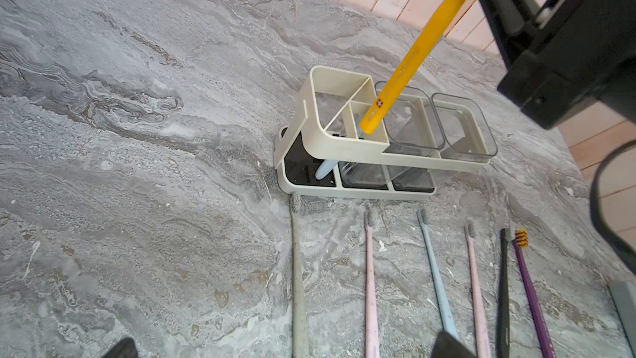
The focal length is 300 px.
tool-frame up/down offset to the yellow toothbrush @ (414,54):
6.8 cm up
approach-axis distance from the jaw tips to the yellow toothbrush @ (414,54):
15.2 cm
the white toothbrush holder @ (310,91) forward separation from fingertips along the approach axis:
21.7 cm
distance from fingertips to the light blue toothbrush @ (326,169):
26.2 cm
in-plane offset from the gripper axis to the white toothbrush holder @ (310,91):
2.4 cm right, 3.2 cm up
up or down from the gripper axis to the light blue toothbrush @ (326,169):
down
